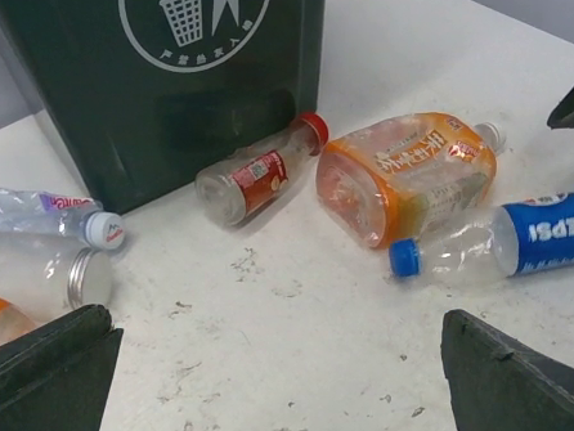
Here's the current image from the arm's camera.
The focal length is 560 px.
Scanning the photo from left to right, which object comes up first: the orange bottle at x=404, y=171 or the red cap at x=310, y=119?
The red cap.
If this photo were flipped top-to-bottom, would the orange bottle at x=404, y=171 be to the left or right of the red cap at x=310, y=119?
Right.
